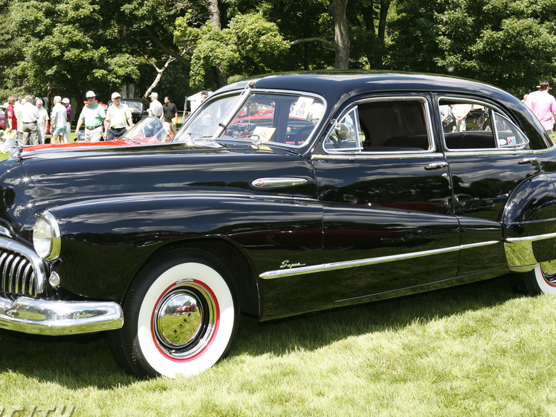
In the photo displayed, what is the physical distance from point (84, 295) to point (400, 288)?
7.41 ft

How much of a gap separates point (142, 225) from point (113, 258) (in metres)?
0.24

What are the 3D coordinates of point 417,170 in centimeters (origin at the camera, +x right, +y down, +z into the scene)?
(102, -28, 491)

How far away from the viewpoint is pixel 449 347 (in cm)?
453

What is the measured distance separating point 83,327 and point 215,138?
2.02 m

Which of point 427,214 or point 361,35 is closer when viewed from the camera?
point 427,214

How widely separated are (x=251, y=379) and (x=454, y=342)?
5.09 feet

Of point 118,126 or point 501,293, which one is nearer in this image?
point 501,293

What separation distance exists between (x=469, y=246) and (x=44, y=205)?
3.05 metres

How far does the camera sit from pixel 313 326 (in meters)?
5.00

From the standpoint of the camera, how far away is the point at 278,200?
425 cm

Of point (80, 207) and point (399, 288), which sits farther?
point (399, 288)

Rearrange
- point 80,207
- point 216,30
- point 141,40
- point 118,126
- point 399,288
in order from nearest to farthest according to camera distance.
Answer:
point 80,207 → point 399,288 → point 118,126 → point 216,30 → point 141,40

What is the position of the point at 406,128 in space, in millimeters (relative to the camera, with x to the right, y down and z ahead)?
(1035, -649, 5399)

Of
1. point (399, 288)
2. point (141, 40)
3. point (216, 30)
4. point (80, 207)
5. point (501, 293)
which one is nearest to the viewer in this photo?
point (80, 207)

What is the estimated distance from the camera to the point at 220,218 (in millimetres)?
3912

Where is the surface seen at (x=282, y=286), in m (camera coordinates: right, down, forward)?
(0.03, 0.48, 4.14)

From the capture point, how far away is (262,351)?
4454 mm

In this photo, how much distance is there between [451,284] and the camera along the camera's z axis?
16.6 ft

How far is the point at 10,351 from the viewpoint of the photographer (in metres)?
4.45

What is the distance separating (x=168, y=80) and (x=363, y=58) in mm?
23986

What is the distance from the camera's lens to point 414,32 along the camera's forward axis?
97.9 feet

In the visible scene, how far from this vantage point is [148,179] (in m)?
4.06
